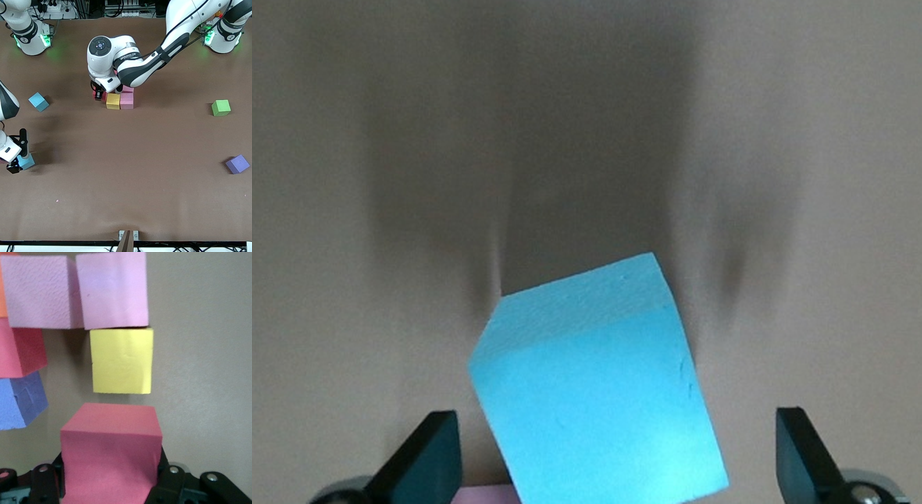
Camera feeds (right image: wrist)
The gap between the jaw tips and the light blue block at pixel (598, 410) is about 1.8cm.
